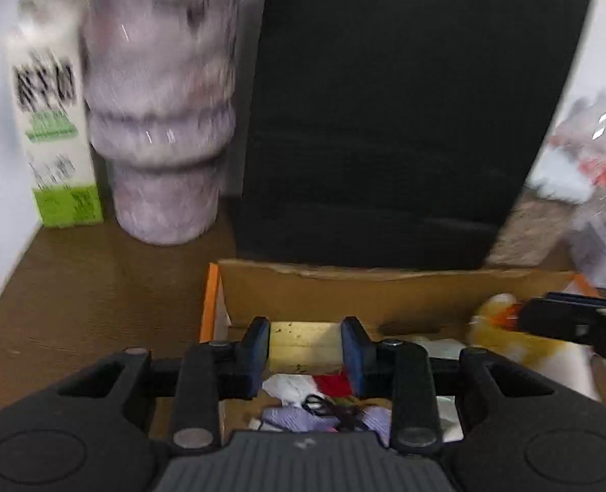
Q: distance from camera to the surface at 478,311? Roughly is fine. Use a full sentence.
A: As far as I can tell, the surface at 478,311 is 0.29 m from the camera.
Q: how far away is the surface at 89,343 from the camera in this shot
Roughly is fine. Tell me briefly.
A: The surface at 89,343 is at a depth of 0.26 m.
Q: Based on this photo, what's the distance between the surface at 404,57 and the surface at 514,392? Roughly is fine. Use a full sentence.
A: In the real scene, the surface at 404,57 and the surface at 514,392 are separated by 0.24 m, point to point.
